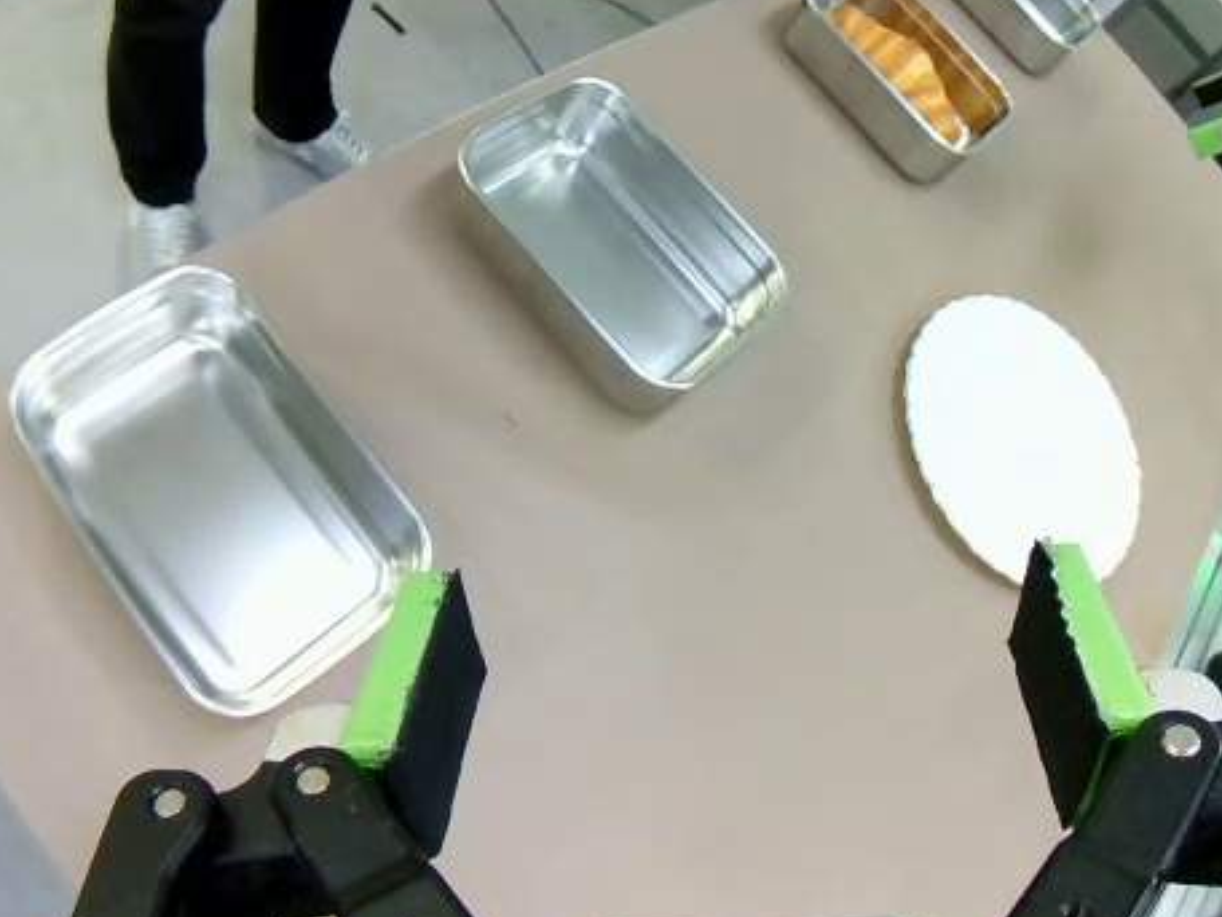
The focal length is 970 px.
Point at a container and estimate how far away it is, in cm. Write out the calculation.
Pixel: (598, 223)
Opposite edges: (507, 115), (722, 361)
Size in pixels = sqrt((722 - 507)^2 + (361 - 115)^2) = 327 px
Actual size: about 19.0 cm
Distance from the camera = focal length * actual size / size in pixels = 970 * 19.0 / 327 = 56.4 cm
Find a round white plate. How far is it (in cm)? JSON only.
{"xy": [1022, 433], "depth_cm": 68.7}
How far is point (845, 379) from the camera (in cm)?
63.7
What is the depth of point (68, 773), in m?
0.341
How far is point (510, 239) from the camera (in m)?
0.511
